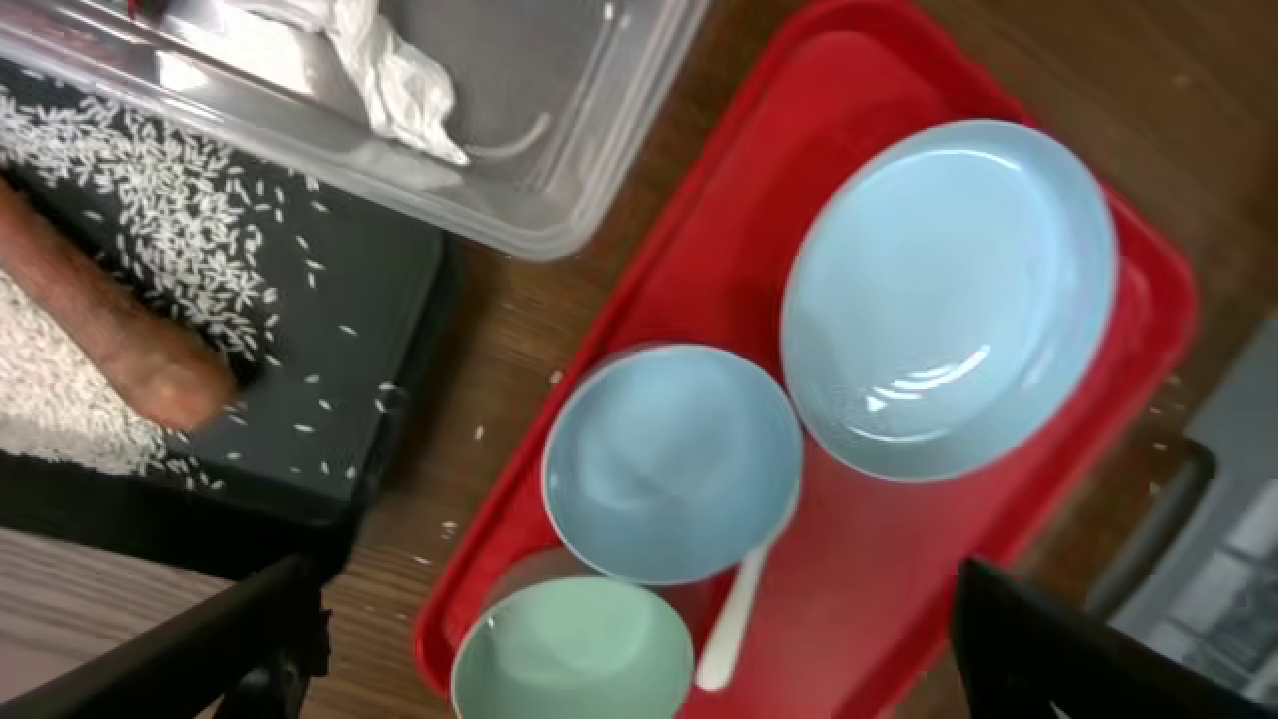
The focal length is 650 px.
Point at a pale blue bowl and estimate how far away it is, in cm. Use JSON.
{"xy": [671, 466], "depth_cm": 33.7}
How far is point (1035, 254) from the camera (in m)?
0.341
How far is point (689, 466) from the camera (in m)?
0.339
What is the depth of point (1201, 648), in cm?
37.4
